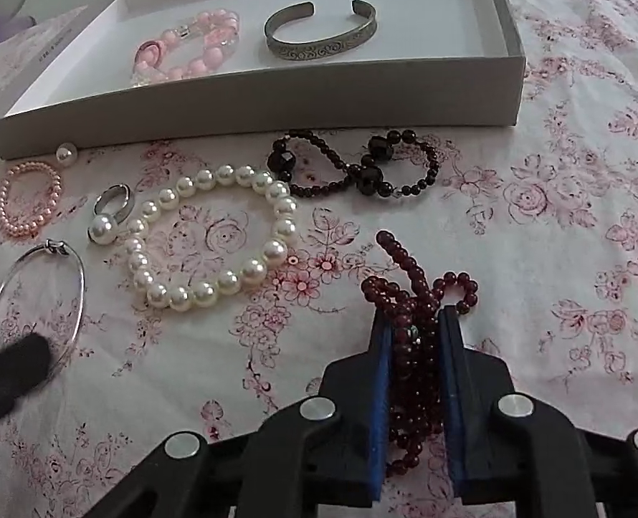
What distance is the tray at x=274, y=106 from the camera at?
The range from the camera to the tray at x=274, y=106 is 18 centimeters.
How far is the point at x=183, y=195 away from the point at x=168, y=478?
The point at x=168, y=478 lies at a distance from the point at x=183, y=195 of about 13 centimeters.
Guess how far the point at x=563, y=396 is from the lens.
The picture puts the point at x=563, y=396 at a depth of 11 centimeters.
